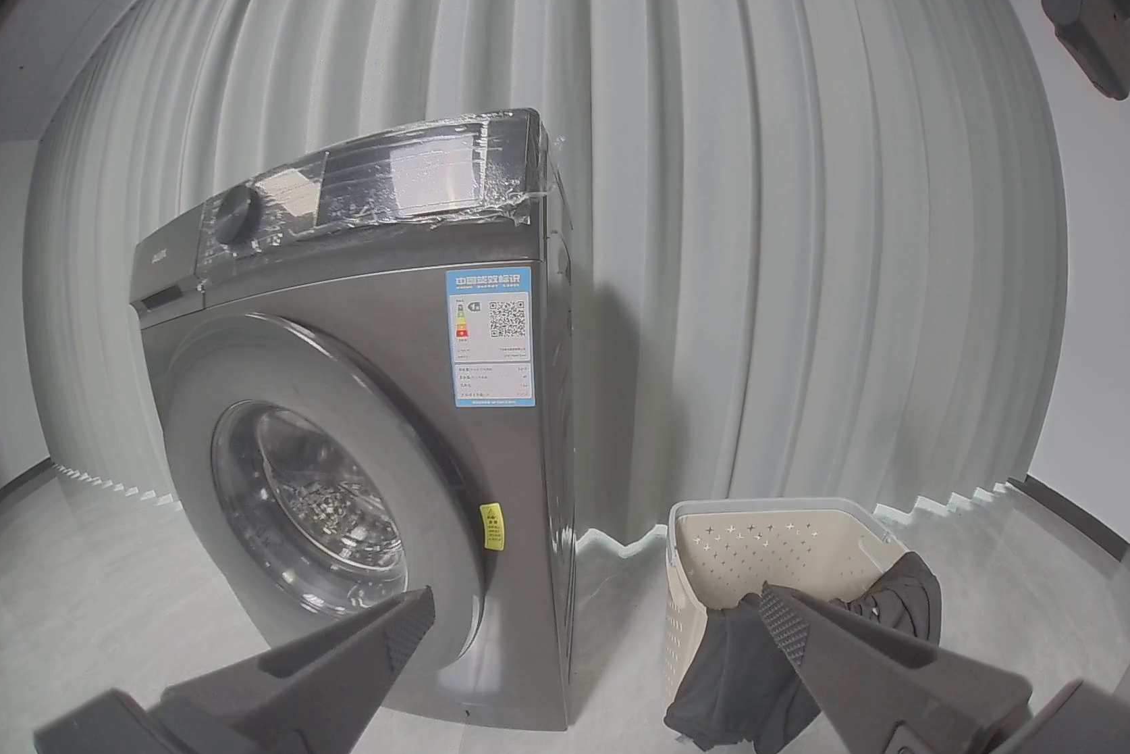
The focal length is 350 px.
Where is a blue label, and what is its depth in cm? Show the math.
Location: (491, 338)
Edge pixels: (488, 269), (493, 407)
Span in the image = √((493 - 488)² + (407 - 269)²) = 138 px
True span ≈ 10.7 cm
Distance from the camera = focal length × true span / span in the image = 350 × 10.7 / 138 = 27.1 cm
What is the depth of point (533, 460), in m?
0.296
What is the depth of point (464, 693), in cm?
42.4
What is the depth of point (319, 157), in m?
0.212
